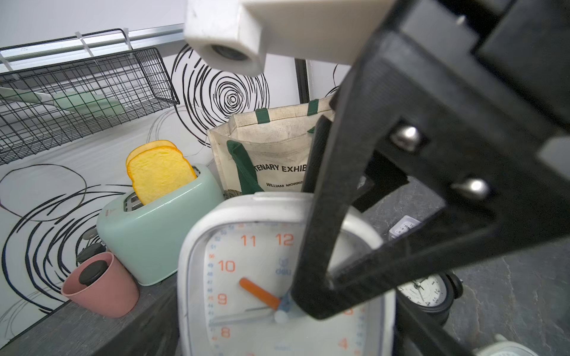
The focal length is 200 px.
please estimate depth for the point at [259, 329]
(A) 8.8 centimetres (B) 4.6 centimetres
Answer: (A) 8.8 centimetres
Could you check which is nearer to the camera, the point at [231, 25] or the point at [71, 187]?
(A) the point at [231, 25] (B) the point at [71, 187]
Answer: (A) the point at [231, 25]
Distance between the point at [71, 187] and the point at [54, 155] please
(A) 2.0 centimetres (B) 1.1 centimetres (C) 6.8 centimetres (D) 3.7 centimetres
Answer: (C) 6.8 centimetres
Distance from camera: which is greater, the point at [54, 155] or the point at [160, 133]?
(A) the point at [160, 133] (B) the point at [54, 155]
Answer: (A) the point at [160, 133]
